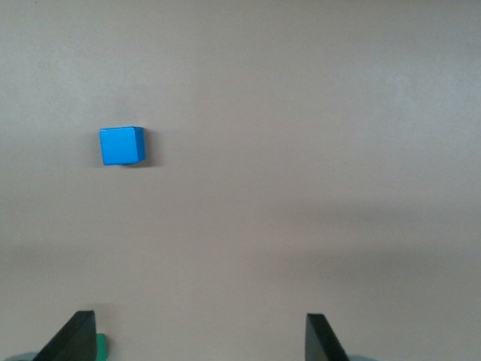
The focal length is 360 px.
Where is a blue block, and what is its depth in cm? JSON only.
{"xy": [121, 143], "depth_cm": 48.1}
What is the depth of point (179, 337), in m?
0.587
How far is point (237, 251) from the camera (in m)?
0.562
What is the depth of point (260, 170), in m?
0.540
